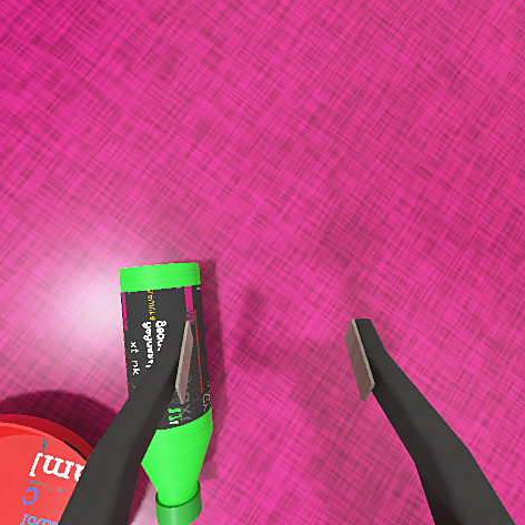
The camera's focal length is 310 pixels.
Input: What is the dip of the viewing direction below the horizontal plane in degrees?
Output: 81
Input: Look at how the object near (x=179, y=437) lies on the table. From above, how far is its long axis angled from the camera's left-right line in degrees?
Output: 84
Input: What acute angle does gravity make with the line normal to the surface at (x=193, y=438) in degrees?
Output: 36
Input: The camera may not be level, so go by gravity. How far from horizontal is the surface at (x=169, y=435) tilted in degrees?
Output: 4
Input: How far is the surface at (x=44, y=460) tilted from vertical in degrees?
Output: 90
